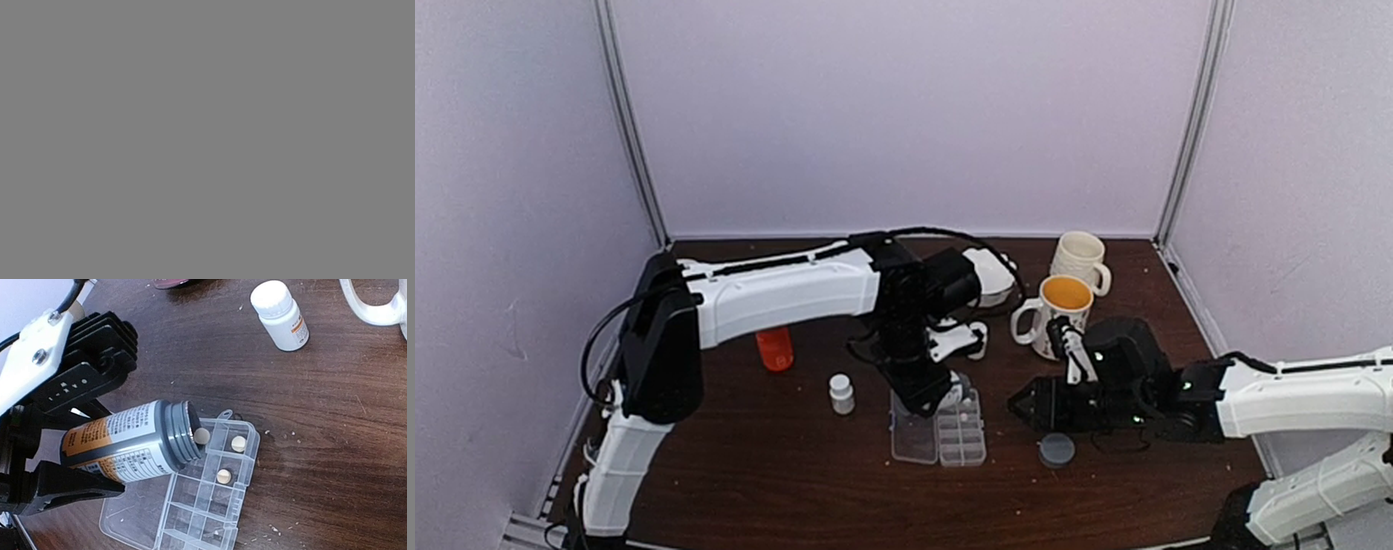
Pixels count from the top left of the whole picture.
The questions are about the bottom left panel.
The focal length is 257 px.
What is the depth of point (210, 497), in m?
0.208
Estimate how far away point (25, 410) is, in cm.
11.5
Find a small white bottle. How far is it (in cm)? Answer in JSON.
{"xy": [280, 315], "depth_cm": 17.1}
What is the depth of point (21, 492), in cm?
11.1
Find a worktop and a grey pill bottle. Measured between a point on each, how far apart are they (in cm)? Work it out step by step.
Worktop: at (356, 417), depth ~ 16.8 cm
Grey pill bottle: at (130, 451), depth ~ 15.5 cm
Gap in the image plane ~ 15.6 cm
Depth gap = 16.8 - 15.5 = 1.3 cm
Straight-line distance = sqrt(gap in the image plane**2 + depth gap**2) = sqrt(15.6**2 + 1.3**2) = 15.7 cm
